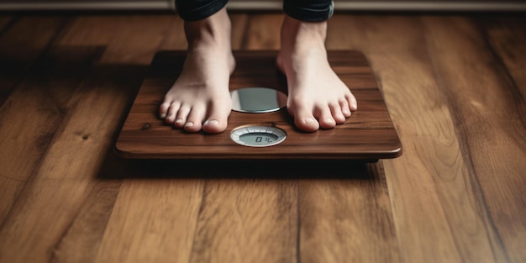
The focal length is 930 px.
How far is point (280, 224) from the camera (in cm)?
103.6
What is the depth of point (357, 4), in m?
1.543
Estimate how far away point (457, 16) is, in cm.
154.5
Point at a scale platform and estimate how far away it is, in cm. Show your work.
Position in the image: (261, 126)
Opposite edges: (125, 121), (390, 118)
Apparent size = sqrt((390 - 125)^2 + (121 - 118)^2) = 265 px
Real size ≈ 32.0 cm
Depth = focal length * real size / apparent size = 930 * 32.0 / 265 = 112.3 cm
